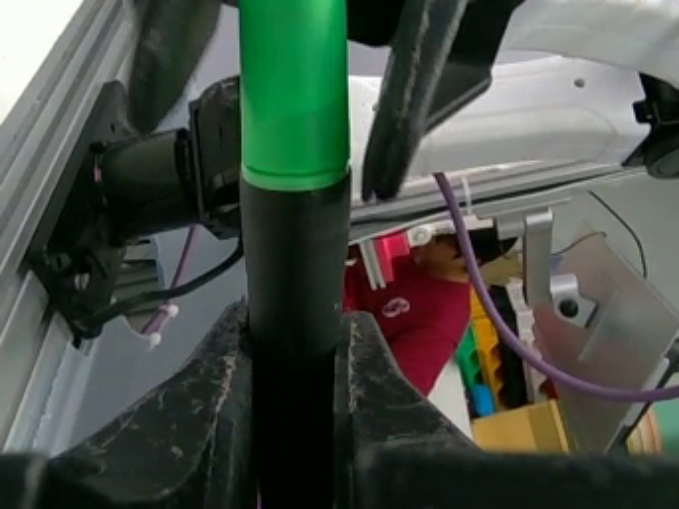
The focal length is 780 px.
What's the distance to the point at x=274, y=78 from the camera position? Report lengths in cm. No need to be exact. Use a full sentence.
The z-distance from the camera to the point at x=274, y=78 is 10 cm.
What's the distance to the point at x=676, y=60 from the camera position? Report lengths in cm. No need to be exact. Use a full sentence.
The z-distance from the camera to the point at x=676, y=60 is 38 cm.
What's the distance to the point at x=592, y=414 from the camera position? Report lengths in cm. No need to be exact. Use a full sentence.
The z-distance from the camera to the point at x=592, y=414 is 91 cm.
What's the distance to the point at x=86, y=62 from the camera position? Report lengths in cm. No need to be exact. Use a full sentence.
The z-distance from the camera to the point at x=86, y=62 is 52 cm.
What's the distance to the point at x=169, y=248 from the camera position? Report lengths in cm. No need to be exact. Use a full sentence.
The z-distance from the camera to the point at x=169, y=248 is 59 cm.
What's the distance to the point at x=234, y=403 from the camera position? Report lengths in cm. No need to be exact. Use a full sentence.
The z-distance from the camera to the point at x=234, y=403 is 10 cm.
